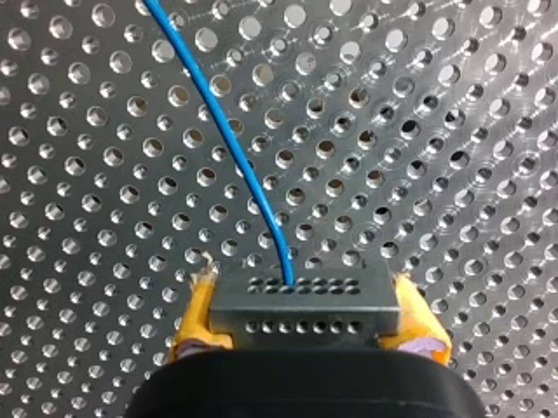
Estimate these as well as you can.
direct distance the spot at (201, 382)–the spot at (265, 110) (inches)	7
camera range to the spot at (265, 110) (inches)	10
measured distance the spot at (25, 190) to the spot at (213, 321) (inches)	7
estimated 3D distance, the spot at (276, 77) to the spot at (231, 317) (inches)	6
closer to viewer the spot at (276, 77) vs the spot at (213, 321)	spot at (213, 321)
nearest to cam (the spot at (201, 382)|the spot at (25, 190))	spot at (201, 382)
depth to the spot at (231, 317) (inches)	5
